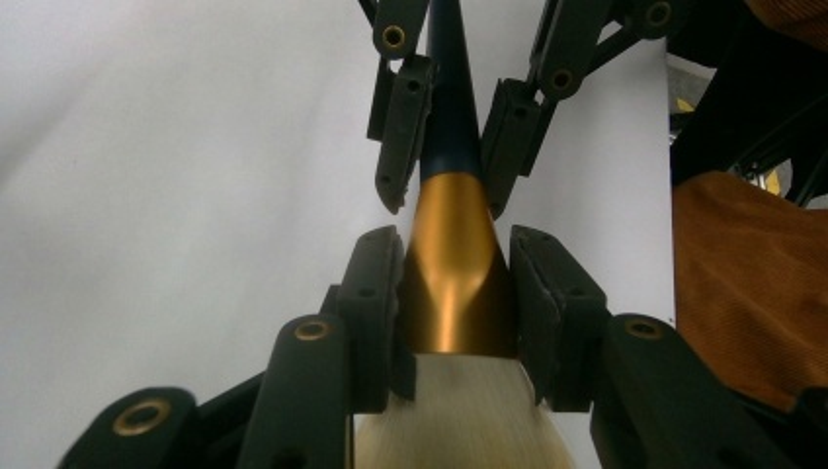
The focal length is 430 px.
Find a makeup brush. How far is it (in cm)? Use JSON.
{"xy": [473, 425], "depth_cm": 7.0}
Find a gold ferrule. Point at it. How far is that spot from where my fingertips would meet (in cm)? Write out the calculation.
Where the fingertips would meet: pixel (450, 262), depth ≈ 11.4 cm
Gold ferrule: pixel (457, 319), depth ≈ 7.6 cm
Forward = object depth - fingertip depth = 7.6 - 11.4 = -3.8 cm
Right of the fingertips ≈ -0.2 cm
Down from the fingertips ≈ 0.8 cm
Distance = √(forward² + right² + down²) = √((-3.8)² + (-0.2)² + 0.8²) = 3.9 cm
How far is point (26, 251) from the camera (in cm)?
15.2
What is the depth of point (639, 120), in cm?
26.5
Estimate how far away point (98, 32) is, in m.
0.20
